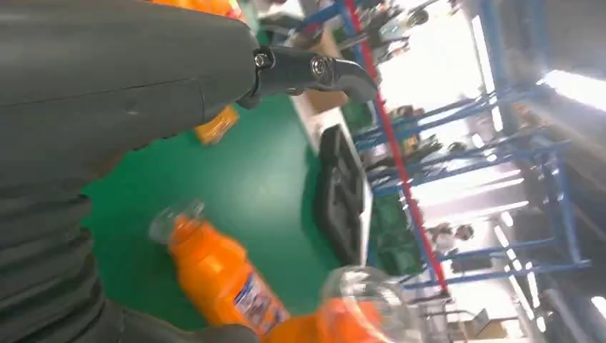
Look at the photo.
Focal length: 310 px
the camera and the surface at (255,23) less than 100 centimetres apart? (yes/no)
yes
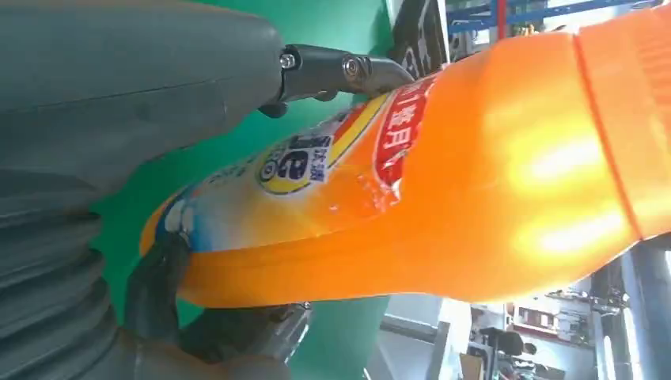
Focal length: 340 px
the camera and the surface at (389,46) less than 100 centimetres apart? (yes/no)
yes
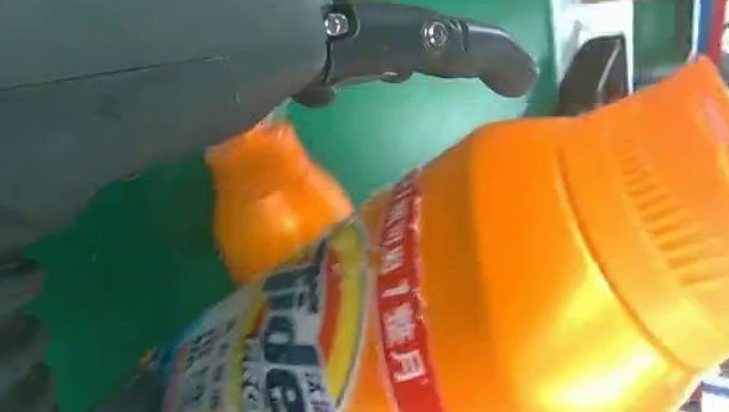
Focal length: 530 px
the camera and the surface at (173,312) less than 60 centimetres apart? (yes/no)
yes
